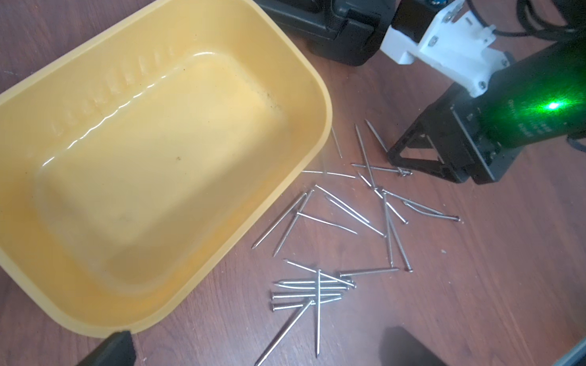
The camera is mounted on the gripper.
Given 30 inches, is the point at (465, 280) nearer the camera than that? Write 1 for yes and 0 for no.
1
What's the depth to the point at (561, 119)? Answer in a sentence.
It's about 7.7 inches away.
What is the depth value of the point at (2, 157)? Tell me briefly.
Roughly 6.2 inches from the viewpoint.
If I'm looking through this camera, how far away is the point at (109, 142)? Answer in a sentence.
It's roughly 8.5 inches from the lens.
